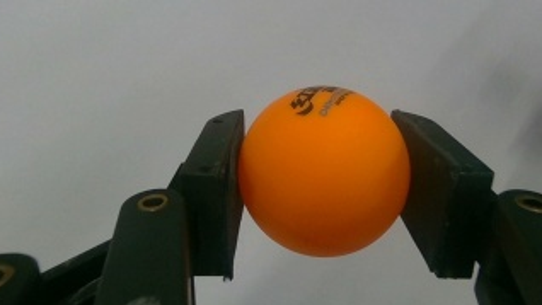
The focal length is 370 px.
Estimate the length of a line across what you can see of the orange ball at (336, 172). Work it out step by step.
Actual span ≈ 4.0 cm
Endpoints: (239, 172), (409, 172)
Span in pixels = 409 - 239 = 170 px
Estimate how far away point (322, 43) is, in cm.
29.6
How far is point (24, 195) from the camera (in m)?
0.210
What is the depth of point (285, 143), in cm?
8.1
